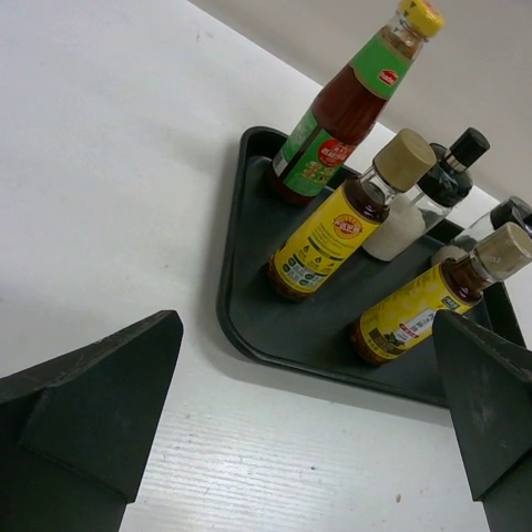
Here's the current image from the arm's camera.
- Which would the camera see as farther away: the yellow-labelled bottle at x=350, y=215 or the red-labelled bottle at x=345, y=110?
- the red-labelled bottle
- For a two-finger grasp, how wide is the yellow-labelled bottle at x=350, y=215?
- about 3.6 cm
